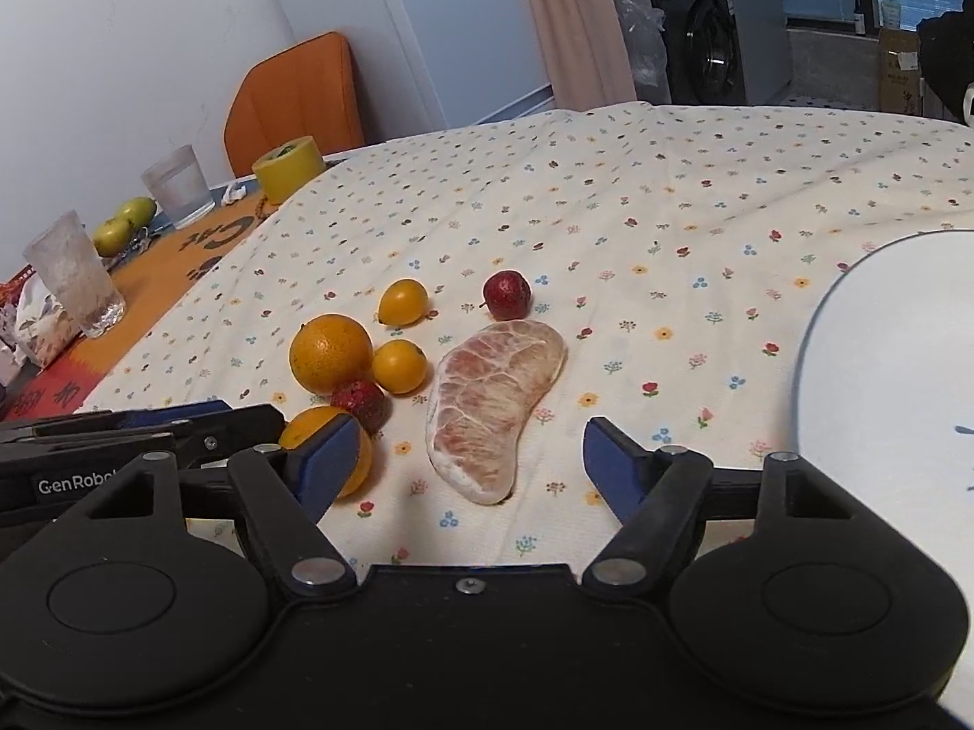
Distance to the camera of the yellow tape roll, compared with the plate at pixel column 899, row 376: farther.
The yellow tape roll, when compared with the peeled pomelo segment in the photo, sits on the left.
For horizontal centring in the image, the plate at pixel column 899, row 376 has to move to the left.
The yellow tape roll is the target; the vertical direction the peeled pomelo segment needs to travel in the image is up.
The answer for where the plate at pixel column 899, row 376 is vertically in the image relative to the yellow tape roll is down.
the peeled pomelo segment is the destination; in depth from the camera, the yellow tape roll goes closer
